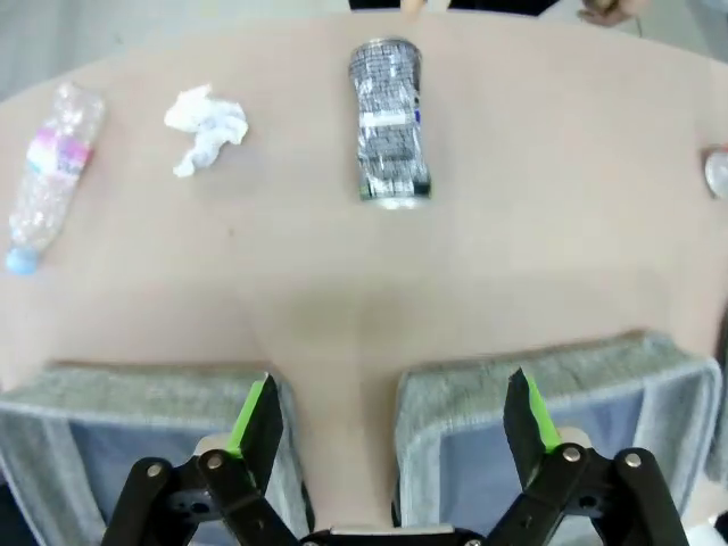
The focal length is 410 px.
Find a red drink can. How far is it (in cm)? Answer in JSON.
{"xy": [717, 172], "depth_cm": 30.2}
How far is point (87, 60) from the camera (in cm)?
105.7
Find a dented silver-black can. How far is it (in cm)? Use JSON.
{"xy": [389, 124], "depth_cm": 25.5}
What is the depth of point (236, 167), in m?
0.30
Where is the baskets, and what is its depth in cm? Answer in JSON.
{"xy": [576, 374], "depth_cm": 27.3}
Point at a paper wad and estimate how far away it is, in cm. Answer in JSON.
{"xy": [204, 129], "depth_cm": 26.2}
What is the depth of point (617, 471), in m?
0.09
